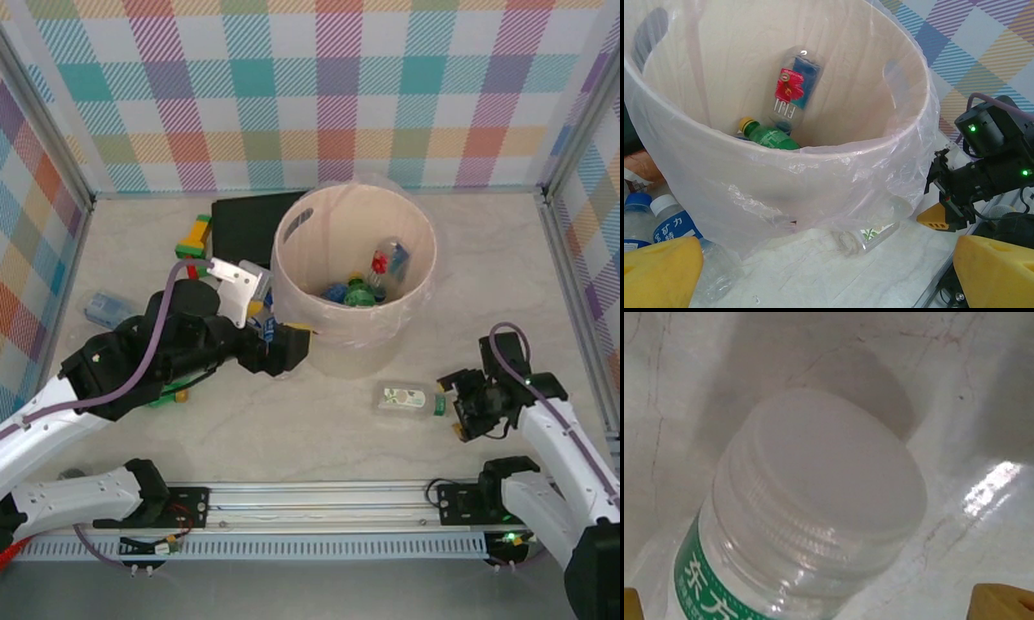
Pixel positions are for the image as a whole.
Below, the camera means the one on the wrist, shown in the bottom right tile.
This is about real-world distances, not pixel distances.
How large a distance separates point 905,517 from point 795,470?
0.022 metres

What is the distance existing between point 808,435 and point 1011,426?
0.042 m

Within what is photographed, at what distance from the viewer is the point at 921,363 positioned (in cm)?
9.7

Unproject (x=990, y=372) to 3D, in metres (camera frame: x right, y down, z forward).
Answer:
(0.031, -0.018, 0.093)

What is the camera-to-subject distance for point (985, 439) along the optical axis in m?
0.103

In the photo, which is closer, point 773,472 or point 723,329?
point 773,472

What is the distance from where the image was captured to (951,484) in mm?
113

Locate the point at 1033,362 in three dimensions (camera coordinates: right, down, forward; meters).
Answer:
(0.038, -0.019, 0.090)

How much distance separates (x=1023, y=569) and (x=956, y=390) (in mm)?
52

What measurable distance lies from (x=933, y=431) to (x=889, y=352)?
0.021 meters

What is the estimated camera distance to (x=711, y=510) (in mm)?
97

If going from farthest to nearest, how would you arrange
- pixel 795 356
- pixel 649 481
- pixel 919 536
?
pixel 649 481 > pixel 919 536 > pixel 795 356

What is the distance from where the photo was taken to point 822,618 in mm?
102

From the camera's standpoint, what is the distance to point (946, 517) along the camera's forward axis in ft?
0.393

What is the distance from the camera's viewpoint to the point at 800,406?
97 millimetres

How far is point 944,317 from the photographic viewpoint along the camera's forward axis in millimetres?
90
